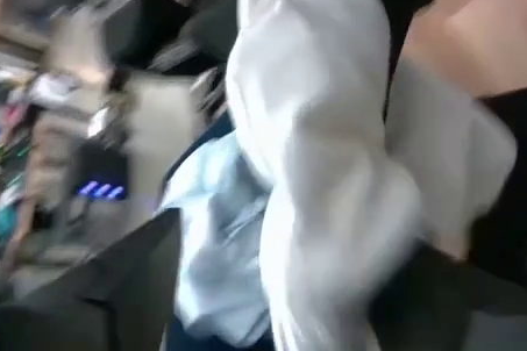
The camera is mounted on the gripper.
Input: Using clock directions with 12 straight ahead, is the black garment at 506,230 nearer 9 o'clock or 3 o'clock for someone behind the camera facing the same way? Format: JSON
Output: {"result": "3 o'clock"}
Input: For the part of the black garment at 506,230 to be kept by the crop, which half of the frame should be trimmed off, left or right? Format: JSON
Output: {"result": "left"}
